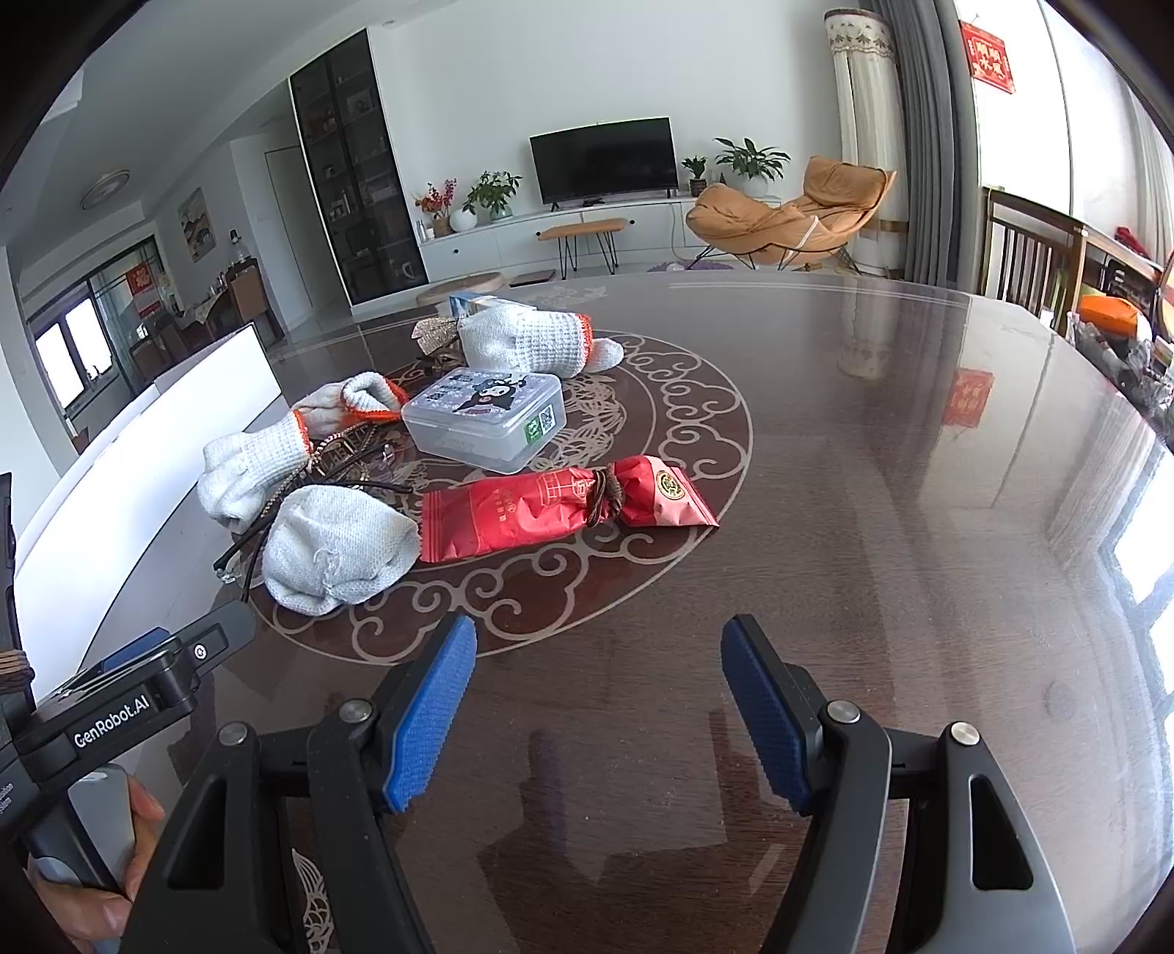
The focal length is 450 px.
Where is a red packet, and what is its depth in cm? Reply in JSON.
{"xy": [491, 514], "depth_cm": 16.0}
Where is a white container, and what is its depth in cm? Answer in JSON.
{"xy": [478, 419], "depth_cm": 23.3}
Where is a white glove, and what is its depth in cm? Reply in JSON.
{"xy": [336, 548], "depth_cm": 16.8}
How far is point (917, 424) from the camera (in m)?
0.224
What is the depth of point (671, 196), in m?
2.271
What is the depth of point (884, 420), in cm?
23.2
